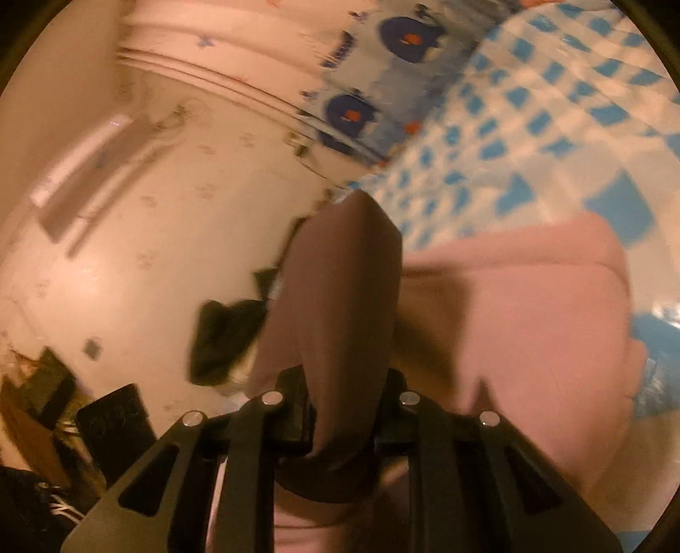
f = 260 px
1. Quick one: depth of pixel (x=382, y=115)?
Around 91.9 cm.
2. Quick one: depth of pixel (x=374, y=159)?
Around 106.8 cm.
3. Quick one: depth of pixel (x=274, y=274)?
Around 113.5 cm.
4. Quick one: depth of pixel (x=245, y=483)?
Around 4.3 cm.
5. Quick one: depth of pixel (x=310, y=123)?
Around 101.8 cm.
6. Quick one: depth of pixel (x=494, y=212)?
Around 27.2 cm.
